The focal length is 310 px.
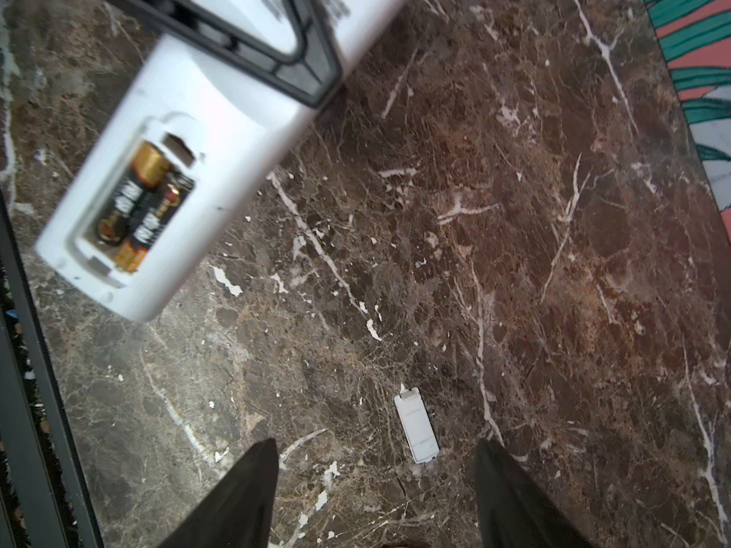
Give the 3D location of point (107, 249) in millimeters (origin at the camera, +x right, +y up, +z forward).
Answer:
(-102, 9, 125)

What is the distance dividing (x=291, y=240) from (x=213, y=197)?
0.550 ft

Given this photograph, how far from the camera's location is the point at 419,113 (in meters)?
0.32

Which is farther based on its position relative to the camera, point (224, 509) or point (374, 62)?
point (374, 62)

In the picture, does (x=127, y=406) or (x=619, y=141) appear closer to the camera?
(x=127, y=406)

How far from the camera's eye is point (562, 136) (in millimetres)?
346

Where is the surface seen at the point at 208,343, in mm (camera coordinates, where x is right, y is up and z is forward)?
(-132, -56, 262)

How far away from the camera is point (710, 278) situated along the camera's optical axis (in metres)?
0.36

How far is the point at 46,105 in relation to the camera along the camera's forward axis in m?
0.27

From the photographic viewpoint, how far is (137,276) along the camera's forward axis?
12.6cm

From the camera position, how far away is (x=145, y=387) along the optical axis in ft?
0.82

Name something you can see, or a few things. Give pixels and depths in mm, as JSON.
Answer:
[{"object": "bench", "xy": [555, 237], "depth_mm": 330}]

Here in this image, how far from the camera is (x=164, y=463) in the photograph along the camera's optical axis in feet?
0.81

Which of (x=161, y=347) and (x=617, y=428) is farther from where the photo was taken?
(x=617, y=428)

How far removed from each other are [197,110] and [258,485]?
11.1cm

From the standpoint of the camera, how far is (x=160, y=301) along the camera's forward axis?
0.437 ft

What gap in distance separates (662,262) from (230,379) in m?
0.48

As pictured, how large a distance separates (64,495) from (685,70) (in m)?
0.78
